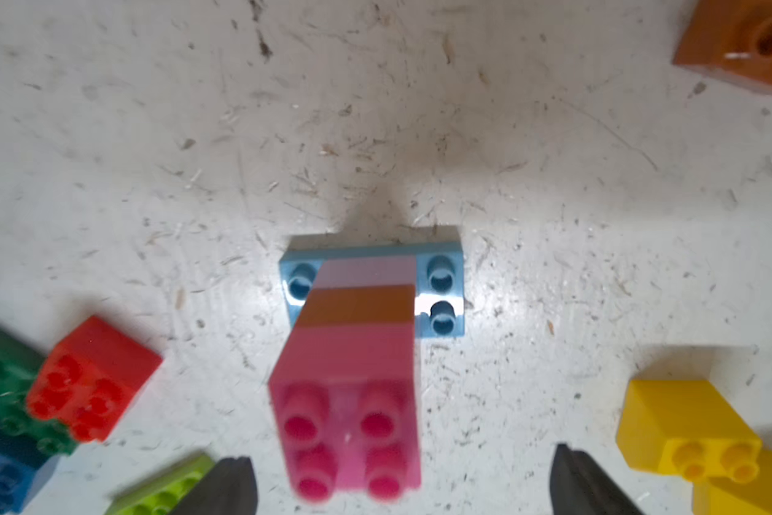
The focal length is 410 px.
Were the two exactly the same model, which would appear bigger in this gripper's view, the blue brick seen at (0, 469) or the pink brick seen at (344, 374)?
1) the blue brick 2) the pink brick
2)
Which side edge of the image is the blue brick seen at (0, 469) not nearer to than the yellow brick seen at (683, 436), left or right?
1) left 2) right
2)
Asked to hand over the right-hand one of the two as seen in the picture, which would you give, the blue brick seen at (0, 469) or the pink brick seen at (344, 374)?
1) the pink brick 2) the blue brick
1)
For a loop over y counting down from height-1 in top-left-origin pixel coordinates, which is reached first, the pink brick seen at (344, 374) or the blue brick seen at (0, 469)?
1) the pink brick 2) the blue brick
2)
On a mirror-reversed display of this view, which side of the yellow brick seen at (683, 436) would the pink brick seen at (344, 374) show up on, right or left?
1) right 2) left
1)
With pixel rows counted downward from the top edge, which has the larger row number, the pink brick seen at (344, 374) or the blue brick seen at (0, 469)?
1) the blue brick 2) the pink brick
1)
